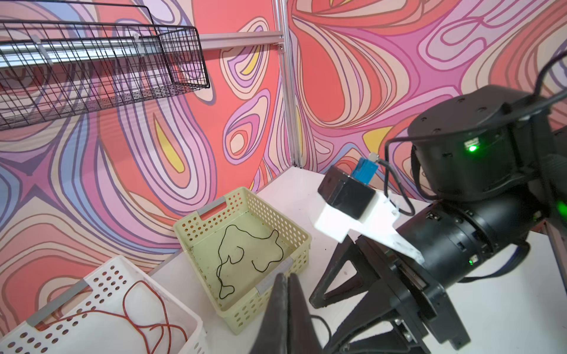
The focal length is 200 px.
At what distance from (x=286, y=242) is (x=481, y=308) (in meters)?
0.37

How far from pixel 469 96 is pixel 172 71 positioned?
522 millimetres

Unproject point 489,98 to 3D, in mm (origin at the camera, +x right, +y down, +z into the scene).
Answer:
(146, -50, 141)

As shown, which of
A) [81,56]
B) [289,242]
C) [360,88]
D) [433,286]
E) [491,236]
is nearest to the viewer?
[433,286]

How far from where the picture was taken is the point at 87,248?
16.50 inches

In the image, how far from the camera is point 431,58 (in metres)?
0.47

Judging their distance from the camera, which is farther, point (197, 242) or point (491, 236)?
point (197, 242)

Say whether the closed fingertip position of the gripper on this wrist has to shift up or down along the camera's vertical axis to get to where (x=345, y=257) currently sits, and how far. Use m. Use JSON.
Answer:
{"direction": "down", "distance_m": 0.030}

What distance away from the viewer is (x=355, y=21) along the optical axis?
53.8 cm

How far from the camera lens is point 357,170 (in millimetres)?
151

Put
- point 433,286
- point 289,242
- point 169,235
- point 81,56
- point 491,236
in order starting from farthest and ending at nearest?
point 169,235 > point 289,242 > point 81,56 > point 491,236 > point 433,286

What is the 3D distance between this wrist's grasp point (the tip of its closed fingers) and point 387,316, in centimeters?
10.0

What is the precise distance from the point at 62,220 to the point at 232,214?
13.78 inches

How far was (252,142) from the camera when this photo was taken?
70.6 centimetres

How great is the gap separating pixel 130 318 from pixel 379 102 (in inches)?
30.62

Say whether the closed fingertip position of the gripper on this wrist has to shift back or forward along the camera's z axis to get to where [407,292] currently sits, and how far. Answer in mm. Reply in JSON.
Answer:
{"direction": "forward", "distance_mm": 44}

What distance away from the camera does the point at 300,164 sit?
2.958 feet

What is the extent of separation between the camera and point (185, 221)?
0.52 meters

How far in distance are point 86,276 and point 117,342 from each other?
0.14m

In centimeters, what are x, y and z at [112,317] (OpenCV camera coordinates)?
(-35.6, 27.6, 40.5)

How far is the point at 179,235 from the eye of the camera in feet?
1.60

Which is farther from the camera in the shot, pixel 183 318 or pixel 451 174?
pixel 183 318

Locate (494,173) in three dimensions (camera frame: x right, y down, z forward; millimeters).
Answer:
(151, 0, 142)

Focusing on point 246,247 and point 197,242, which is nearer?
point 246,247

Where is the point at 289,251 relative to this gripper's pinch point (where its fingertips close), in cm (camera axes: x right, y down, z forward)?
(1.2, 12.6, 38.8)

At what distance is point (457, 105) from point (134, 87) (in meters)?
0.55

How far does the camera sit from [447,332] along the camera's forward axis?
0.459ft
